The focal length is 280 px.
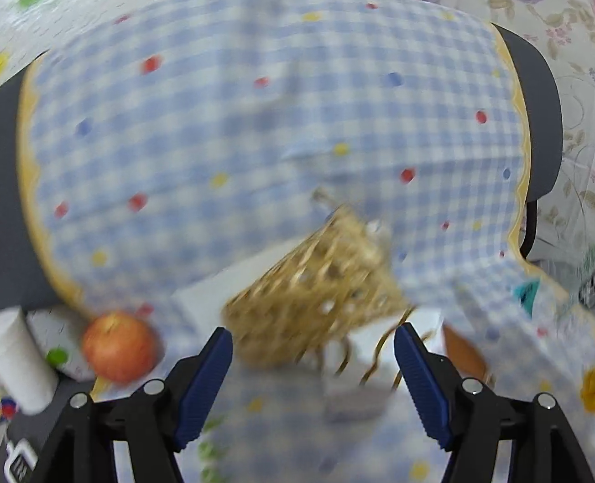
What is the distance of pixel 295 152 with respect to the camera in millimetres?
231

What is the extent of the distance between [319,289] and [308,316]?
0.071 feet

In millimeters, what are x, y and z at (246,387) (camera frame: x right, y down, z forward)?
(-44, 120, 208)

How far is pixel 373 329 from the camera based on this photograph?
0.22 metres

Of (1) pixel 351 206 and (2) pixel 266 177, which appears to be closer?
(2) pixel 266 177

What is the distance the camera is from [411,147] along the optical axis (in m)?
0.25

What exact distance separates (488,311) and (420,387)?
24.3cm

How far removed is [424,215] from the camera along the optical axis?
285mm

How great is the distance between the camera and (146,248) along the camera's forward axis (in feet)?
0.71

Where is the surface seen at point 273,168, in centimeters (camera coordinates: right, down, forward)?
(-2.0, -6.1, 22.8)

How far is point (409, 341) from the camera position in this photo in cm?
9.4

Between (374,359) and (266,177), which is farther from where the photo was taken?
(266,177)

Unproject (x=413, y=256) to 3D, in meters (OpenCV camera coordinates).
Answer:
(0.135, 0.017, 0.310)

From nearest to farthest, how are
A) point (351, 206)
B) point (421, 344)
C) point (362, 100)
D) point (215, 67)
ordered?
point (421, 344) → point (215, 67) → point (362, 100) → point (351, 206)

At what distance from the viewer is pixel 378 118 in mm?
234

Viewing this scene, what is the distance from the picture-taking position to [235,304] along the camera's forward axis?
0.22 meters

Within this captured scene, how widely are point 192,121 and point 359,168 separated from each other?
0.15 meters

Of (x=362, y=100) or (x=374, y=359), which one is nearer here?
(x=374, y=359)

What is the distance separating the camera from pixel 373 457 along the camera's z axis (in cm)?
14.3

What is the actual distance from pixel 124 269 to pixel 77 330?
0.649 ft

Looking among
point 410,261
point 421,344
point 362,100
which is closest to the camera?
point 421,344

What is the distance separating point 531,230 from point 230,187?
44.1 cm

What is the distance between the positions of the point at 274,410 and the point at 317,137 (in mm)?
225
